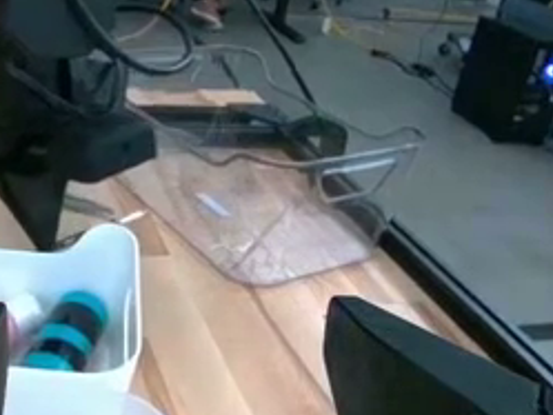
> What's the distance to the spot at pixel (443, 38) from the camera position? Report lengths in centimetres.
490.6 cm
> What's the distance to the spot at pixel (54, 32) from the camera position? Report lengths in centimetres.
35.2 cm
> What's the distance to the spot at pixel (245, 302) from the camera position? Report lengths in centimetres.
52.6 cm
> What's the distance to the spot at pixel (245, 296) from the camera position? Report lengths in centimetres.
53.4 cm
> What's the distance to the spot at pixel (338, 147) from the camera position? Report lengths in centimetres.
74.7 cm
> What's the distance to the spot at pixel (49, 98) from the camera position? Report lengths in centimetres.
41.9 cm
